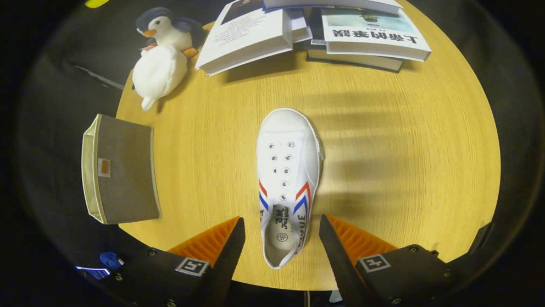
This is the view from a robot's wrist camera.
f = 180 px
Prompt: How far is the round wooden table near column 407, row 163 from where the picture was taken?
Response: Maybe 203 millimeters.

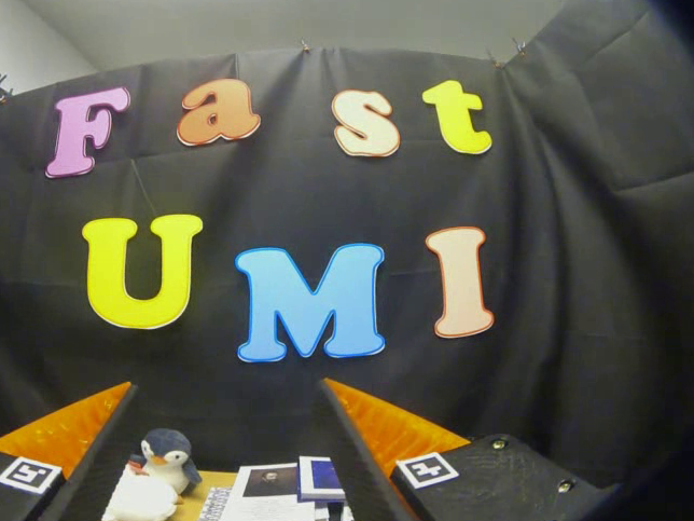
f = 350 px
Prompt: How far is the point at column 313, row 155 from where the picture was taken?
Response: Maybe 767 millimeters.

